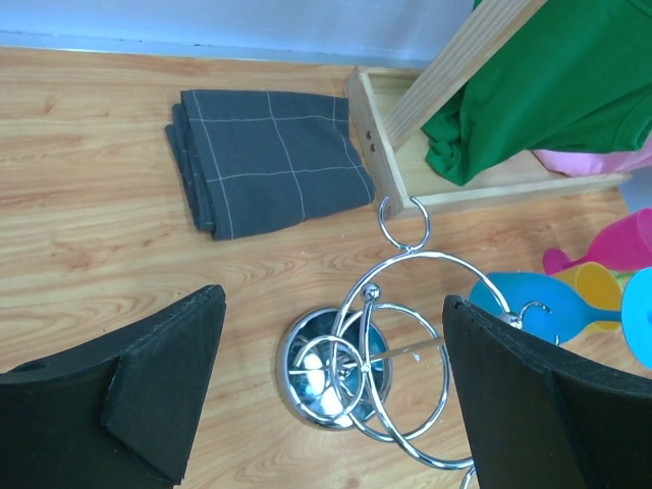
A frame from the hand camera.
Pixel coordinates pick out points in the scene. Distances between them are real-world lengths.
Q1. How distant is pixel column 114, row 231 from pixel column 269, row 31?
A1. ~0.375 metres.

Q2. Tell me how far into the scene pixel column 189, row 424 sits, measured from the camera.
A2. ~0.117 metres.

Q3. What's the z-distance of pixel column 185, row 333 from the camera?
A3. ~0.112 metres.

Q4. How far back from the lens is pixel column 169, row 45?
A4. ~0.560 metres.

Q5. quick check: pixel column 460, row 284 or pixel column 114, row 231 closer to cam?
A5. Pixel column 114, row 231.

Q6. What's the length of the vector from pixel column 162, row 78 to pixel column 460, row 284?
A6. ~0.513 metres.

